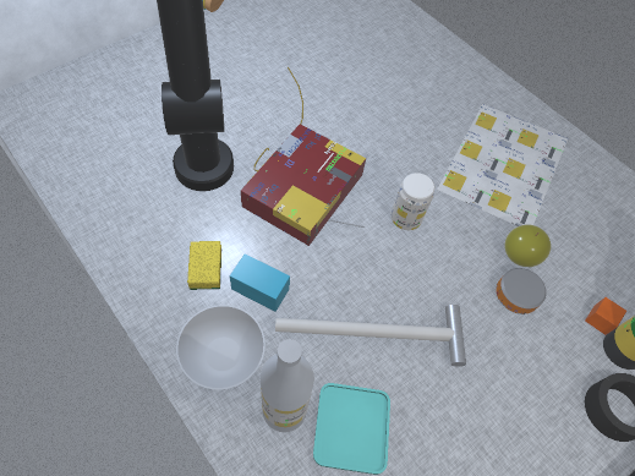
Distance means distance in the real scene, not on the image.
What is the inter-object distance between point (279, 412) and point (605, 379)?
566 millimetres

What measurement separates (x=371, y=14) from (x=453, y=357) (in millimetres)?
966

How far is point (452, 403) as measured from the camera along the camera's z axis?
0.944 meters

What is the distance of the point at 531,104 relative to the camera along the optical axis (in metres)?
1.334

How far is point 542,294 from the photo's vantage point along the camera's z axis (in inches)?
40.46

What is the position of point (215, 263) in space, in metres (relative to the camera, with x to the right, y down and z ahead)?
(-0.193, 0.049, 1.014)

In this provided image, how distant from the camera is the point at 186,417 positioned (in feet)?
2.937

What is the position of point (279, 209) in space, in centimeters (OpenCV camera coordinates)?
(-7.5, -5.5, 105.3)

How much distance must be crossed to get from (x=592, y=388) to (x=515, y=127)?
61.8cm

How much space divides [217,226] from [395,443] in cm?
53.1

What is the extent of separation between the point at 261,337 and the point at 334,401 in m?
0.168

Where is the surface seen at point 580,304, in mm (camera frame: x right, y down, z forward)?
(507, 128, 1063)

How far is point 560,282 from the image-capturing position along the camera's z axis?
1.085 m

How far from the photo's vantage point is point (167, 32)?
88.1 centimetres

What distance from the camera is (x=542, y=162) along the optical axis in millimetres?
1241

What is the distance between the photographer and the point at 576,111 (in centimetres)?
255.3

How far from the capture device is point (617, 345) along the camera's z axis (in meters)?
0.980

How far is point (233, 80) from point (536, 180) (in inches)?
29.17
